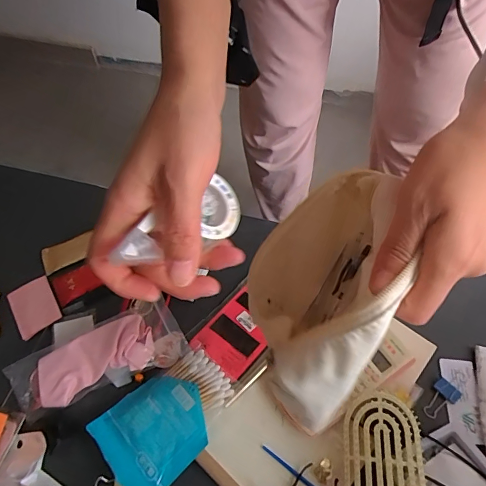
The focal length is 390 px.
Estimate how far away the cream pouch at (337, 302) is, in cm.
29.6
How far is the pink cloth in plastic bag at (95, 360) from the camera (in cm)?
43.2
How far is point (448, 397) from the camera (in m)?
0.42
